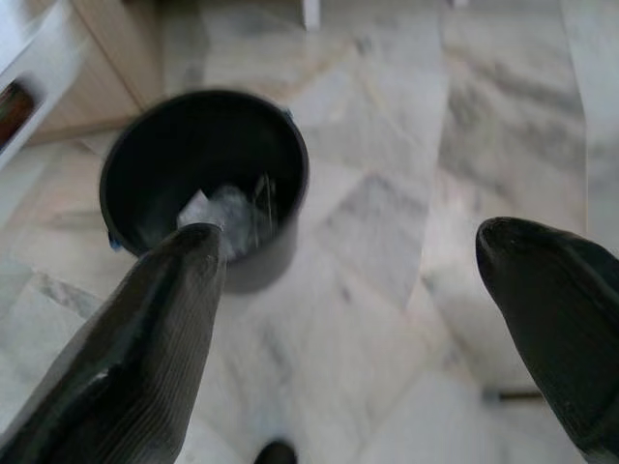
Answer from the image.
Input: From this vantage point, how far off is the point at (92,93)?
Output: About 773 mm
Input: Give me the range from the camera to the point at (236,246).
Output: About 777 mm
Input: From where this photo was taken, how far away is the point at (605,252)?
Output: About 68 mm
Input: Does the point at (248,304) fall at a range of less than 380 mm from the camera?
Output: No
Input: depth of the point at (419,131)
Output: About 901 mm
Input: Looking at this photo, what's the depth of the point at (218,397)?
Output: About 722 mm
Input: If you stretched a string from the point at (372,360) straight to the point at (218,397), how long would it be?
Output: About 296 mm
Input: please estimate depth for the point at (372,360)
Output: About 728 mm
